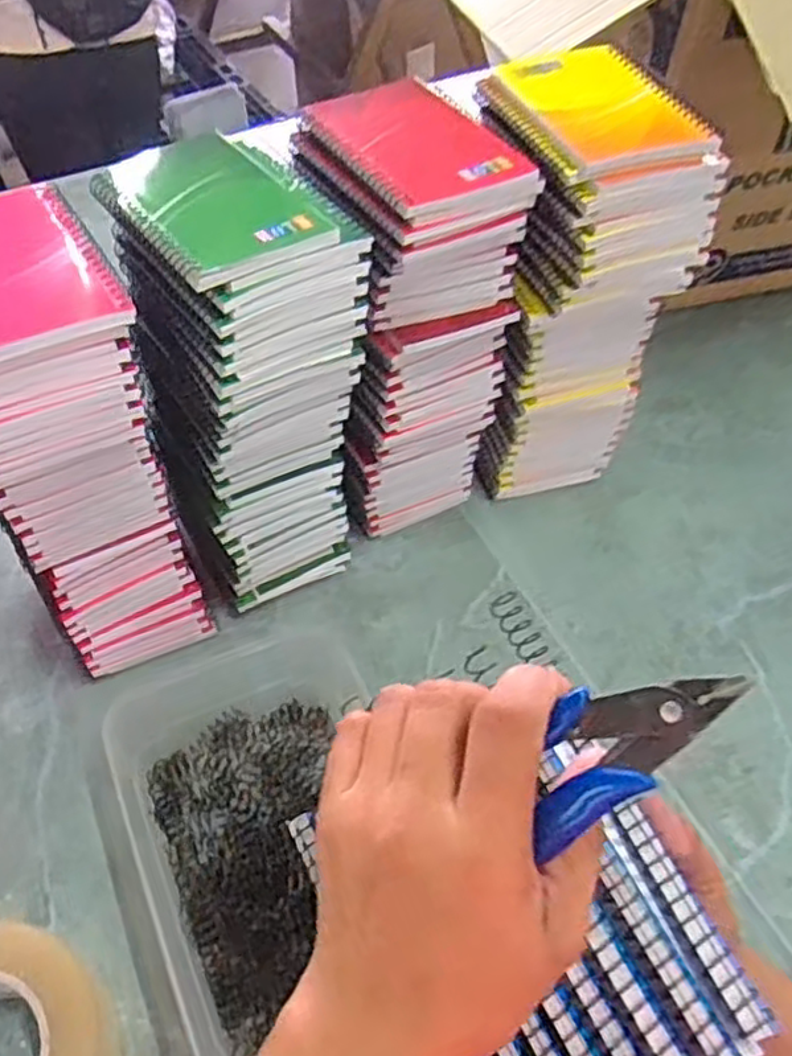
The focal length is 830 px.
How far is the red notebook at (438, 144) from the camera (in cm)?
47.7
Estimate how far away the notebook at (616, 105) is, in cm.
48.4
